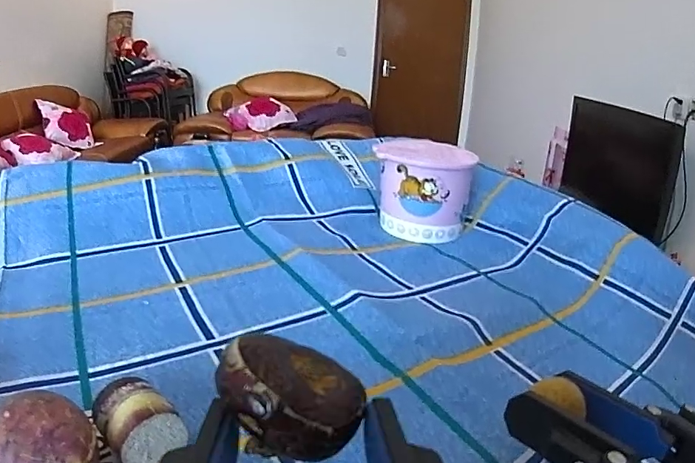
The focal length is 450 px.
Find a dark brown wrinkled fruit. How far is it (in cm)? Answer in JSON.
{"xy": [290, 396], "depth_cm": 10.2}
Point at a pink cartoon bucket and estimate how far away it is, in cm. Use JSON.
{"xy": [425, 191], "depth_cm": 39.4}
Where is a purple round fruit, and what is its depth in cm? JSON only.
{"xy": [38, 459], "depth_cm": 13.3}
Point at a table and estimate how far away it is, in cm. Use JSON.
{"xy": [647, 325], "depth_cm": 27.7}
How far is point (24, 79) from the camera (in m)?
2.62
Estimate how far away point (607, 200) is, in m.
1.45
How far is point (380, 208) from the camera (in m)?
0.45
